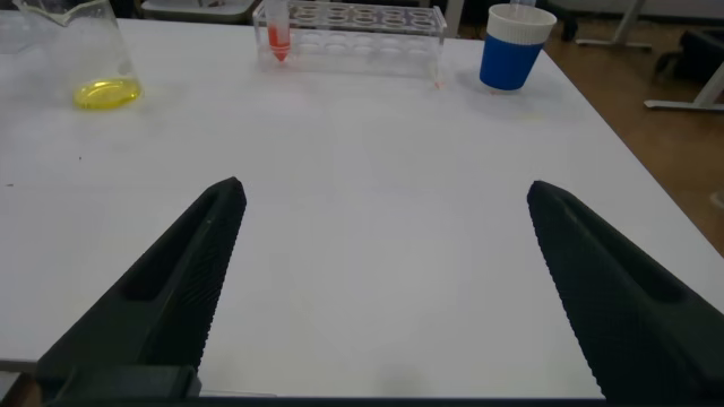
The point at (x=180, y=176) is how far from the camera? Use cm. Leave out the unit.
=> 33.8
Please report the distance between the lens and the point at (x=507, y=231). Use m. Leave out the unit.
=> 0.308
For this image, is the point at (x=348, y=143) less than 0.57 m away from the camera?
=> Yes.
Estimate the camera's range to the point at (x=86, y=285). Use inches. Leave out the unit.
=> 9.9
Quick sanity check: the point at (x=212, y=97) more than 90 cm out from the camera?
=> No.
